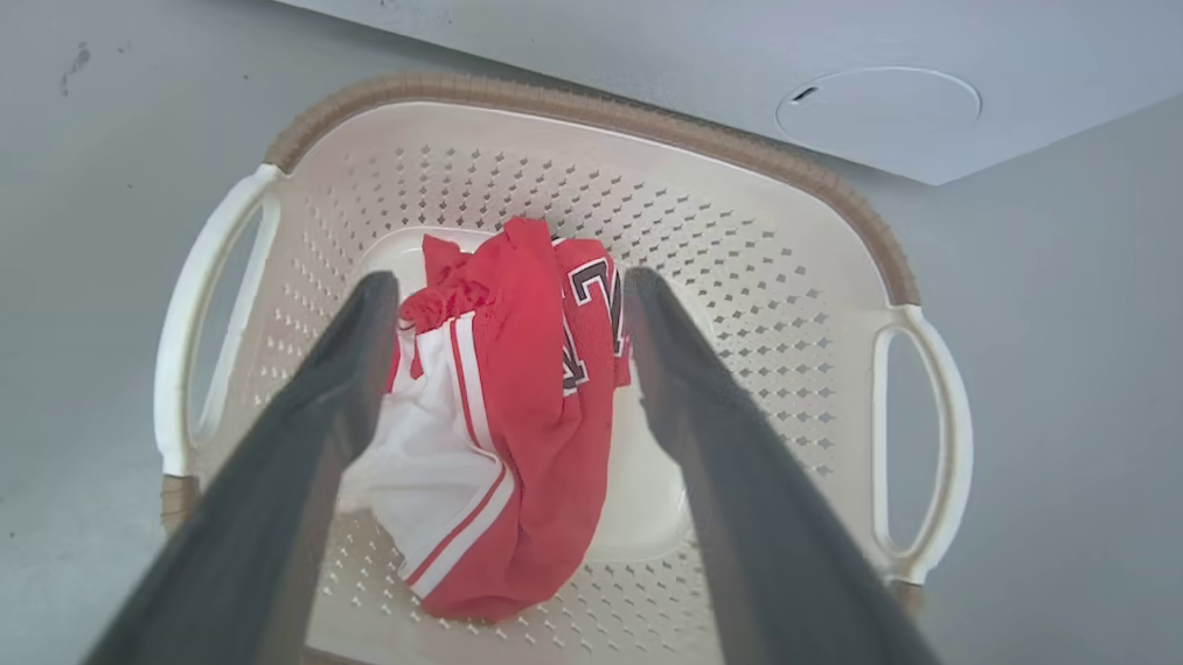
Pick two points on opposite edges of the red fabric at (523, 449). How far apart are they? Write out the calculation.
Actual size: about 19.4 cm
Edge pixels: (506, 224), (535, 602)
Apparent size = sqrt((535 - 506)^2 + (602 - 224)^2) = 379 px
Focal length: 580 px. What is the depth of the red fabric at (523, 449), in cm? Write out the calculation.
Depth = focal length * actual size / apparent size = 580 * 19.4 / 379 = 29.7 cm
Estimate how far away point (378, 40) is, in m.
0.41
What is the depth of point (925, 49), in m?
0.30
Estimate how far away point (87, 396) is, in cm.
35.0
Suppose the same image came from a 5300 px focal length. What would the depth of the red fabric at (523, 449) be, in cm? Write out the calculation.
Depth = focal length * actual size / apparent size = 5300 * 19.4 / 379 = 271.3 cm
